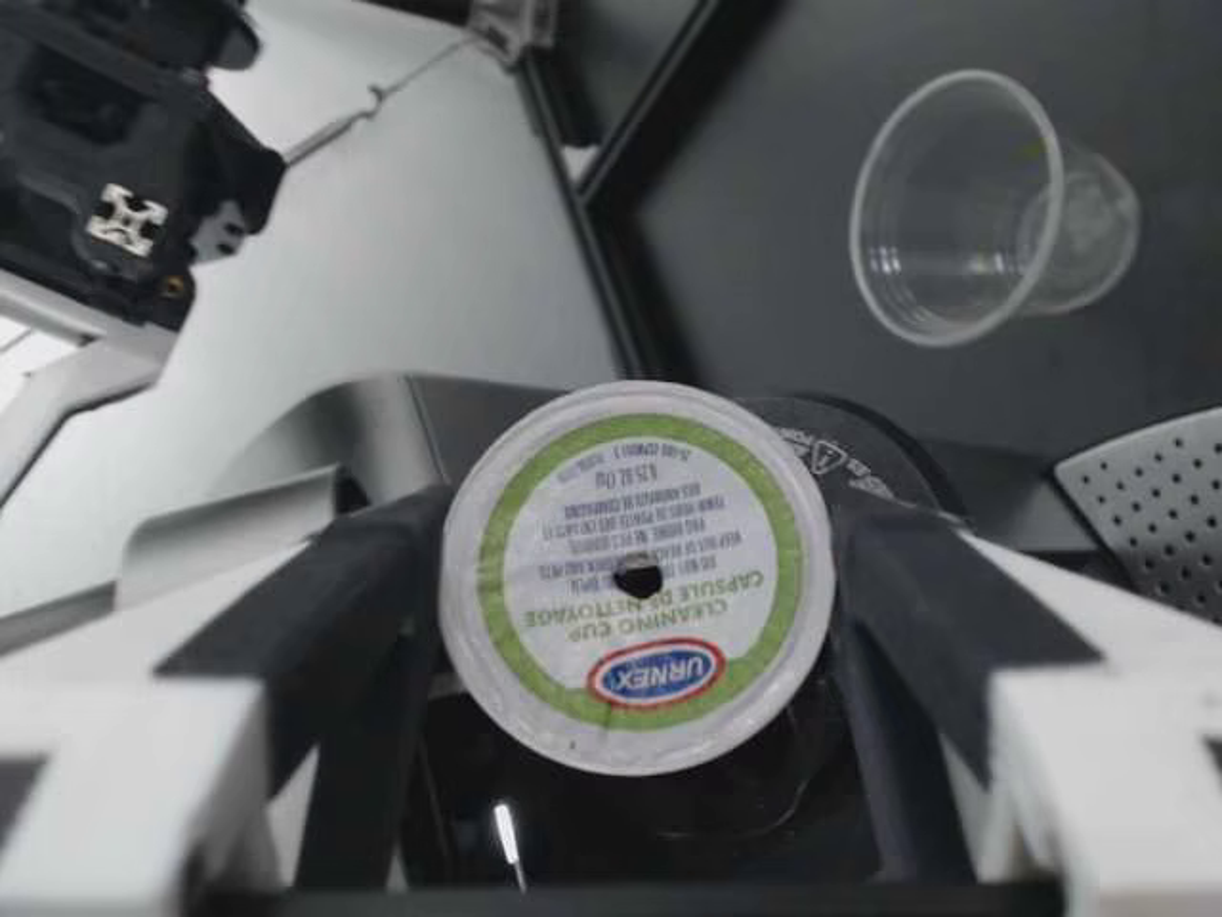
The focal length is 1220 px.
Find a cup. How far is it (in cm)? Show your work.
Position in the image: (990, 220)
Edges: (877, 137), (1070, 310)
Apparent size = sqrt((1070 - 877)**2 + (310 - 137)**2) = 259 px
True size ~ 9.5 cm
Distance from the camera = focal length * true size / apparent size = 1220 * 9.5 / 259 = 44.7 cm
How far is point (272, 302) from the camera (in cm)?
63.1
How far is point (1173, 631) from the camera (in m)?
0.075
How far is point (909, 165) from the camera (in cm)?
45.1
